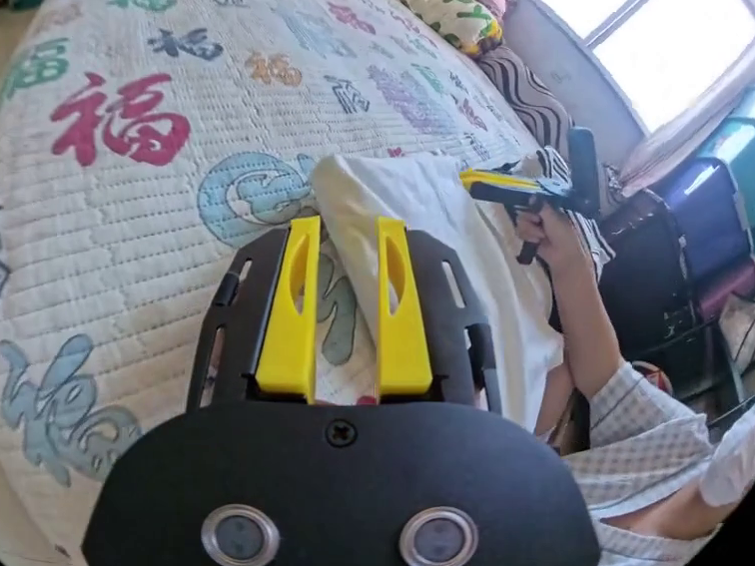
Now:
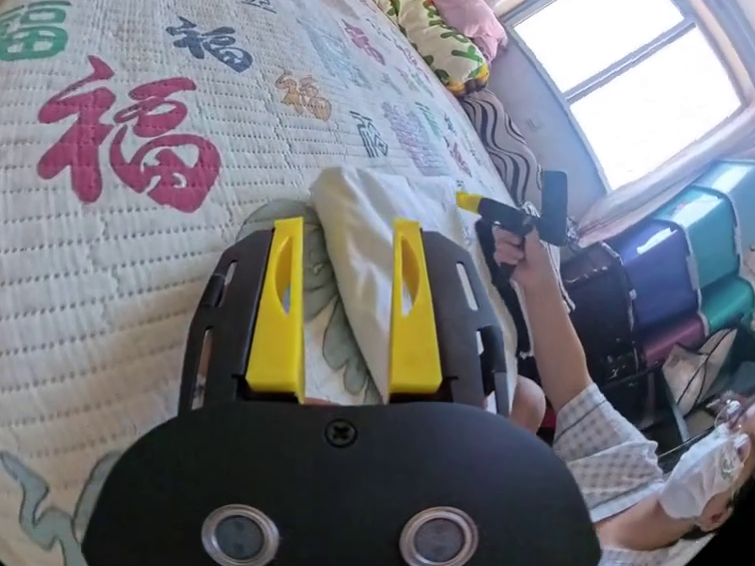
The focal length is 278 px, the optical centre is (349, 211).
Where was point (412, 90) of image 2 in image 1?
[409, 53]
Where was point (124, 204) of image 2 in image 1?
[111, 164]
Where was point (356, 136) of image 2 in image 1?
[329, 96]
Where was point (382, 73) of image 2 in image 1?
[372, 41]
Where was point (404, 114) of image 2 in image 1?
[397, 75]
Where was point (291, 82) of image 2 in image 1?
[259, 60]
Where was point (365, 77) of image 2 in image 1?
[349, 47]
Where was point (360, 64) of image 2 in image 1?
[344, 37]
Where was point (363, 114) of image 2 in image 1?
[340, 77]
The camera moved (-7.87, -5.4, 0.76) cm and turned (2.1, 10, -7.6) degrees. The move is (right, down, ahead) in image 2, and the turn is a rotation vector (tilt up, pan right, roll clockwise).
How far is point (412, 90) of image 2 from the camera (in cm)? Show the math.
Match in image 1: (409, 53)
Lens distortion: too large to triangulate
Depth ~ 71.5 cm
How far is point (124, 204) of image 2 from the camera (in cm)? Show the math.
Match in image 1: (111, 164)
Lens distortion: too large to triangulate
Depth ~ 13.1 cm
